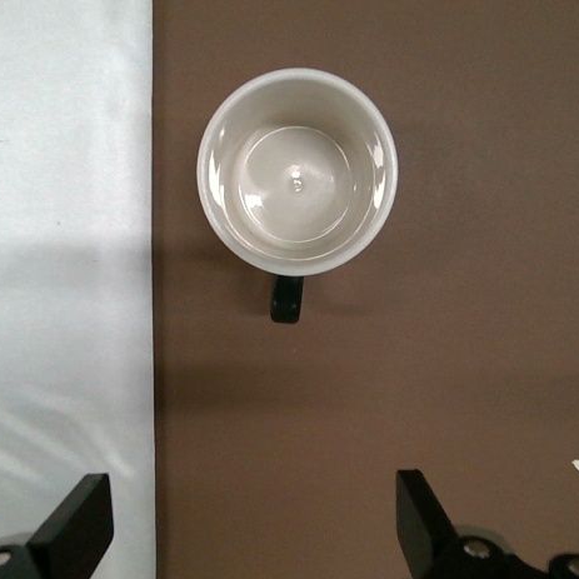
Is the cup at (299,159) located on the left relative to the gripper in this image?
no
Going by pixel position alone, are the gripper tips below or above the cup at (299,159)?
below
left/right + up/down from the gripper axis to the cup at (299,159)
right: 2.0 centimetres, up: 13.3 centimetres
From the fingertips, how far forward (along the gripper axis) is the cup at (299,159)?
15.9 centimetres
